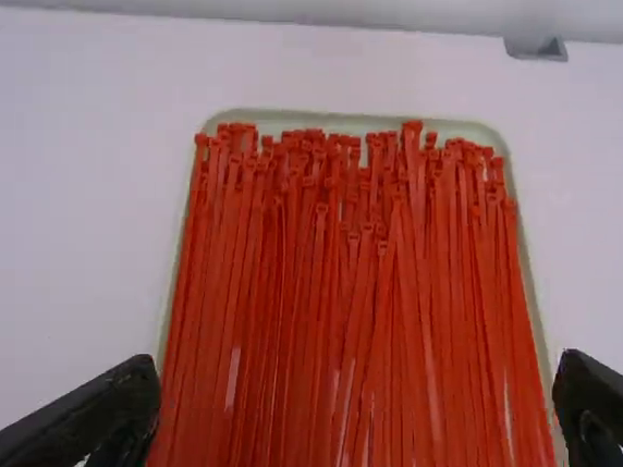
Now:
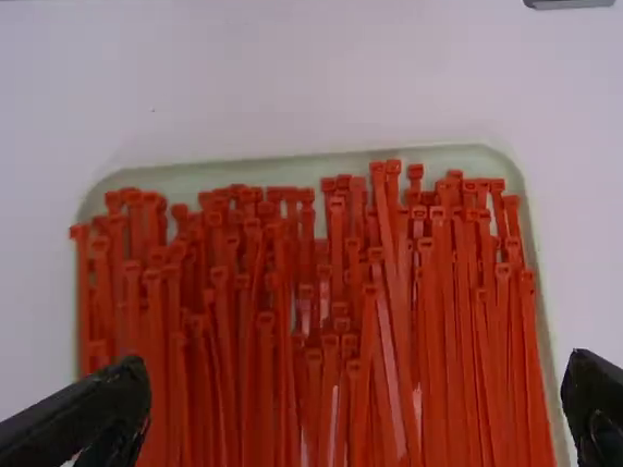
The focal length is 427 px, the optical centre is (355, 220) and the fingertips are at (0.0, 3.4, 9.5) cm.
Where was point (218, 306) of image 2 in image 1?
[290, 194]
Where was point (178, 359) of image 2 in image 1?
[258, 222]
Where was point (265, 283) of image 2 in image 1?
[324, 184]
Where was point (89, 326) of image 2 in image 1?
[198, 197]
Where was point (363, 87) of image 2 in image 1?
[397, 85]
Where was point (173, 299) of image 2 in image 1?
[260, 185]
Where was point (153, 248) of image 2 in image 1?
[249, 153]
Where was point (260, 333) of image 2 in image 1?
[317, 216]
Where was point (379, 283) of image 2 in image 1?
[403, 194]
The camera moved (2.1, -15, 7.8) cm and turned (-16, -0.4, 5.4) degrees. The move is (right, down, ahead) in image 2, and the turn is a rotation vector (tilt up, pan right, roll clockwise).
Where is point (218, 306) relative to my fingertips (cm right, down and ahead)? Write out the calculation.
Same point in image 1: (290, 194)
Lens distortion: small
Corrected for the turn = (290, 194) rotated by (16, 0.4, -5.4) degrees = (281, 76)
Shift in y = 76 - 306 = -230 px
Pixels from centre = 76 - 220 = -144 px
Depth = (focal length * move down - pixels from centre * move ahead) / shift = (427 * (-15) - (-144) * 7.8) / (-230) = (-6405 - (-1123.2)) / (-230) = -5281.8 / (-230) = 23.0 cm
Right of the camera = (x - centre x) * depth / focal length = (218 - 355) * 23.0 / 427 = -7.4 cm
Down from the camera = (y - centre y) * depth / focal length = (306 - 220) * 23.0 / 427 = 4.6 cm
Offset = (right, down, depth) - fingertips = (-7.4, 4.6, 23.0) - (0.0, 3.4, 9.5) = (-7.4, 1.2, 13.5) cm
Between the fingers? no
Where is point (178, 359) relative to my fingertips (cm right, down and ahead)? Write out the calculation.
Same point in image 1: (258, 222)
Lens distortion: small
Corrected for the turn = (258, 222) rotated by (16, 0.4, -5.4) degrees = (253, 110)
Shift in y = 110 - 359 = -249 px
Pixels from centre = 110 - 220 = -110 px
Depth = (focal length * move down - pixels from centre * move ahead) / shift = (427 * (-15) - (-110) * 7.8) / (-249) = (-6405 - (-858)) / (-249) = -5547 / (-249) = 22.3 cm
Right of the camera = (x - centre x) * depth / focal length = (178 - 355) * 22.3 / 427 = -9.2 cm
Down from the camera = (y - centre y) * depth / focal length = (359 - 220) * 22.3 / 427 = 7.3 cm
Offset = (right, down, depth) - fingertips = (-9.2, 7.3, 22.3) - (0.0, 3.4, 9.5) = (-9.2, 3.9, 12.8) cm
Between the fingers? no
